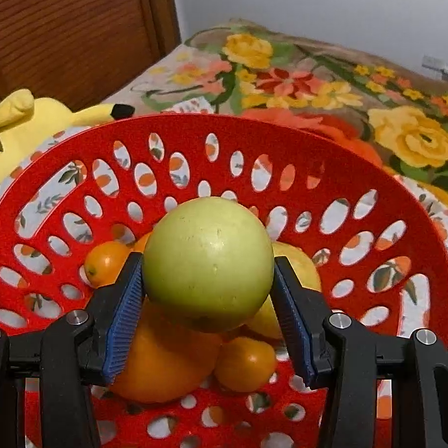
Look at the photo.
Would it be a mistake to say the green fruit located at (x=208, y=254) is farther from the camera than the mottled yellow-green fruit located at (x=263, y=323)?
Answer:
yes
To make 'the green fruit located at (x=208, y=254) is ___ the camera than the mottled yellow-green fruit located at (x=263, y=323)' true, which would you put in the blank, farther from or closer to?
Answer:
closer to
